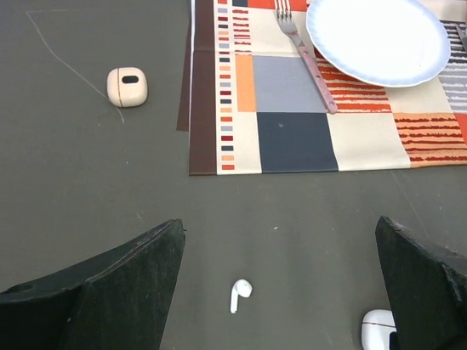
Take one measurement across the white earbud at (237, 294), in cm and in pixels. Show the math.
Physical size ≈ 2.6 cm
Endpoints: (230, 303), (248, 282)
Size in pixels = sqrt((248 - 230)^2 + (303 - 282)^2) = 28 px
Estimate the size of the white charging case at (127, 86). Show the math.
Physical size ≈ 4.5 cm
Endpoints: (106, 89), (146, 85)
Size in pixels = sqrt((146 - 106)^2 + (89 - 85)^2) = 40 px
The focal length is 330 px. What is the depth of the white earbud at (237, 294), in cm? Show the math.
Distance = focal length * physical size / size in pixels = 330 * 2.6 / 28 = 30.6 cm
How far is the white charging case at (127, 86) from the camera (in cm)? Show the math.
Distance = focal length * physical size / size in pixels = 330 * 4.5 / 40 = 37.1 cm
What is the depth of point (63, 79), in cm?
41.3
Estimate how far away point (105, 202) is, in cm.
35.0
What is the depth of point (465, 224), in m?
0.39
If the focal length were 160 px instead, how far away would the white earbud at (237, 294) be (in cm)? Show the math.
Distance = focal length * physical size / size in pixels = 160 * 2.6 / 28 = 14.9 cm
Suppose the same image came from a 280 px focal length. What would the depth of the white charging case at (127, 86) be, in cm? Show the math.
Distance = focal length * physical size / size in pixels = 280 * 4.5 / 40 = 31.5 cm
